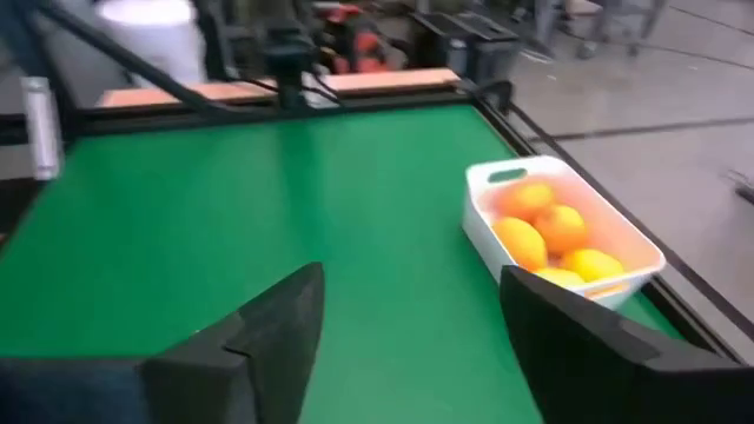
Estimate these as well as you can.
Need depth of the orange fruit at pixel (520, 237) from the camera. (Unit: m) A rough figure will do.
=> roughly 0.42 m
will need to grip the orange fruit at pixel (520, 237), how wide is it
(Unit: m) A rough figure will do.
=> roughly 0.04 m
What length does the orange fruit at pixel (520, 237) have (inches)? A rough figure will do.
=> roughly 3 in
